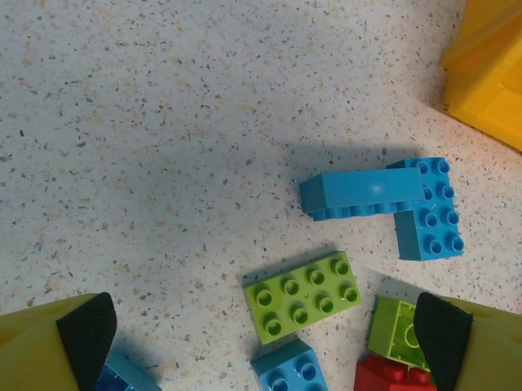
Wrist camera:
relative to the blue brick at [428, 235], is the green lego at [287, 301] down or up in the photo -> down
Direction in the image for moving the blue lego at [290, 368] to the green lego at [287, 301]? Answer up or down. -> up
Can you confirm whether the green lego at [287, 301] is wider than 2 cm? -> Yes.
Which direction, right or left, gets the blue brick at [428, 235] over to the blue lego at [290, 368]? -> left
